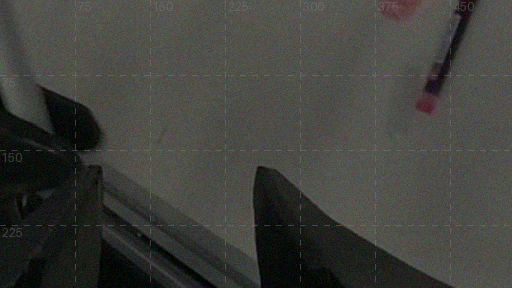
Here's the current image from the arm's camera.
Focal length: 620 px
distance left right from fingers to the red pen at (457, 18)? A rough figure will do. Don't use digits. right: one hundred fifty-seven millimetres
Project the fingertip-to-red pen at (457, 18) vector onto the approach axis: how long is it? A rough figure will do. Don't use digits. one hundred eighty-one millimetres
